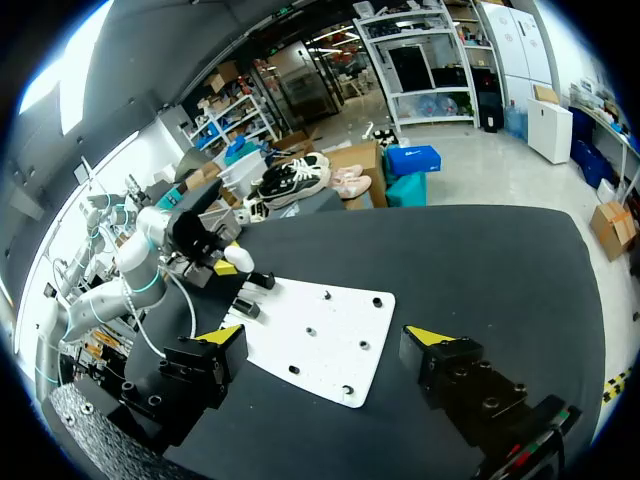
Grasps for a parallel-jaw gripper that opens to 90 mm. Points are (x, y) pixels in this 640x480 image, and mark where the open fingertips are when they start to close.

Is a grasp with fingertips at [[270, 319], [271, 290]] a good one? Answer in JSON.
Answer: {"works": false, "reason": "misses"}

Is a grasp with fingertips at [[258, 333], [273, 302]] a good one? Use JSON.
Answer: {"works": false, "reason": "slips"}

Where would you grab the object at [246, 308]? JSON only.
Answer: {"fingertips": [[245, 321], [255, 300]]}

